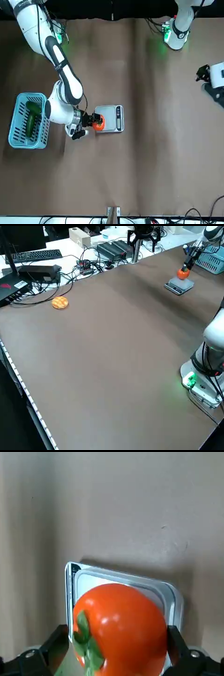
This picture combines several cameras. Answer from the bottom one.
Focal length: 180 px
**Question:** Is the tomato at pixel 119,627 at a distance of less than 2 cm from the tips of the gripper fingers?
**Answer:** No

